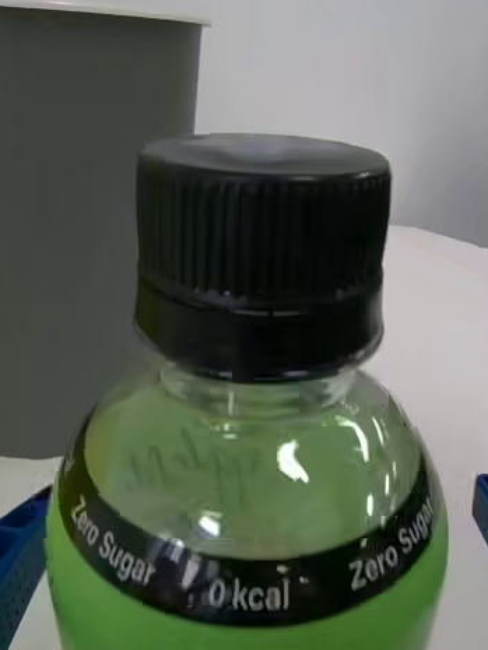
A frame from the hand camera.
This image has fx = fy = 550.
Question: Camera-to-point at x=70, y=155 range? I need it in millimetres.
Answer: 246

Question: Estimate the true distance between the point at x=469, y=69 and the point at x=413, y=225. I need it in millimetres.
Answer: 226

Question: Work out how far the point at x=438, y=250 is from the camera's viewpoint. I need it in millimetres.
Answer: 705

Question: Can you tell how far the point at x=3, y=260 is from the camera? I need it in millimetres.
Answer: 263

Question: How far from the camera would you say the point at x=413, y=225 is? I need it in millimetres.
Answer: 818

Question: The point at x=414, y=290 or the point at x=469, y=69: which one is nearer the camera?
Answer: point at x=414, y=290

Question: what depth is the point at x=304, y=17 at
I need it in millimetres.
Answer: 545

